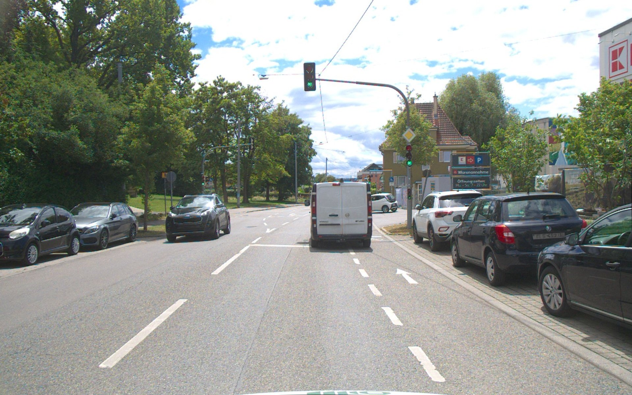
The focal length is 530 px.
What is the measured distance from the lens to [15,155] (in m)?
19.6

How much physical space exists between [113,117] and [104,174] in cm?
276

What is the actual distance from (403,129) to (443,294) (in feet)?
50.5

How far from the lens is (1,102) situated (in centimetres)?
1790

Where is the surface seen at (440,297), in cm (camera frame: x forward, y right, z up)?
(825, 185, -152)

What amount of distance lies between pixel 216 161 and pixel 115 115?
166ft

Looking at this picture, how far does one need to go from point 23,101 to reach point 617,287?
2216 cm

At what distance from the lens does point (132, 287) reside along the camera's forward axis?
9.06m

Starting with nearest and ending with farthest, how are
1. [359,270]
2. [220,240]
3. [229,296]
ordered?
[229,296]
[359,270]
[220,240]

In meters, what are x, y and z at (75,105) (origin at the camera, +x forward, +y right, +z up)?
(22.36, -10.32, 3.57)

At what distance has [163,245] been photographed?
1784cm

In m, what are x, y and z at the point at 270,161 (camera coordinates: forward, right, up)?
(76.24, -7.23, 4.43)

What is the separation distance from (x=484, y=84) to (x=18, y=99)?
6756 centimetres

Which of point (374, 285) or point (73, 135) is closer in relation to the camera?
point (374, 285)

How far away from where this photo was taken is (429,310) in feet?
23.9

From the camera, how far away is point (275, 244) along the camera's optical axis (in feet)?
55.2

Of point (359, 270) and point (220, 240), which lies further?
point (220, 240)

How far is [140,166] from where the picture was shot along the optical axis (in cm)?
2430

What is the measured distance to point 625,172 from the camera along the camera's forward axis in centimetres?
1445

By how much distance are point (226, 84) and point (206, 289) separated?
6711cm

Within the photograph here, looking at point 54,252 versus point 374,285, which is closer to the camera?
point 374,285

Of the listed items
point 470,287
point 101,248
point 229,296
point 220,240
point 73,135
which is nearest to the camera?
point 229,296

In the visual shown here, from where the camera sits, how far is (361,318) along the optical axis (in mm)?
6861
